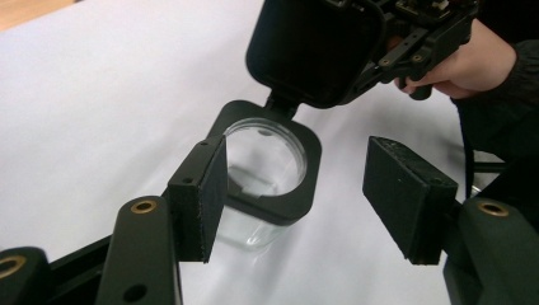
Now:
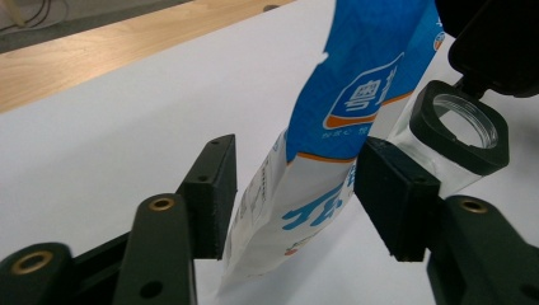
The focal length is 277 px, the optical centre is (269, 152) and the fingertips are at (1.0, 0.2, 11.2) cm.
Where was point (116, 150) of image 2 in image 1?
out of view
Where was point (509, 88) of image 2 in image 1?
[322, 101]
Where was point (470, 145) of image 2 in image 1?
[262, 195]
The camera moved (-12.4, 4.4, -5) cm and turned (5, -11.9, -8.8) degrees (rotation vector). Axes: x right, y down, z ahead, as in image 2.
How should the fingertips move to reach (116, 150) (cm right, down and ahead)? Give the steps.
Same point in image 1: out of view, so can't triangulate
Estimated depth ≈ 22.1 cm
Right of the camera = (x - centre x) · depth / focal length = (116 - 269) · 22.1 / 277 = -12.2 cm
Down from the camera = (y - centre y) · depth / focal length = (150 - 152) · 22.1 / 277 = -0.2 cm
From the fingertips = (right, down, depth) - fingertips = (-12.2, -0.2, 22.1) - (1.0, 0.2, 11.2) = (-13.2, -0.4, 10.9) cm
Between the fingers? no
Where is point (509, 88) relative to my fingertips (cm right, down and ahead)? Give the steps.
Same point in image 1: (322, 101)
Lens distortion: small
Corrected for the turn = (322, 101) rotated by (-5, 11.9, 8.8) degrees = (390, 137)
Disparity in x = 390 - 509 = -119 px
Pixels from centre = 390 - 269 = 121 px
Depth = (focal length · move right - pixels from centre · move ahead) / disparity = (277 · (-12.4) - 121 · (-5)) / (-119) = (-3434.8 - (-605)) / (-119) = -2829.8 / (-119) = 23.8 cm
Right of the camera ≈ 20.8 cm
Down from the camera ≈ -5.6 cm
From the fingertips = (right, down, depth) - fingertips = (20.8, -5.6, 23.8) - (1.0, 0.2, 11.2) = (19.8, -5.8, 12.6) cm
Between the fingers? no
